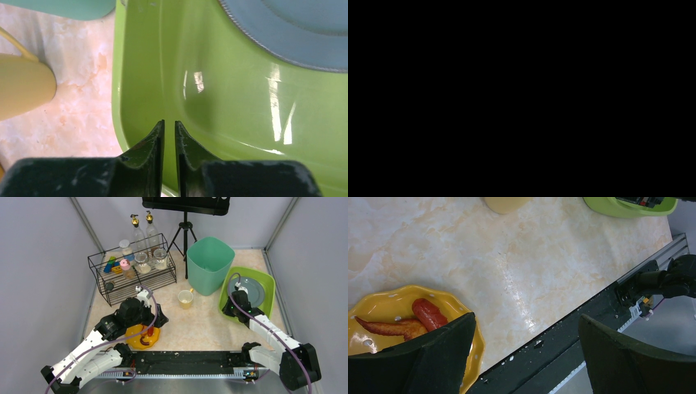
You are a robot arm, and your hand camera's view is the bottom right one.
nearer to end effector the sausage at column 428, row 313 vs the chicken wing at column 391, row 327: sausage
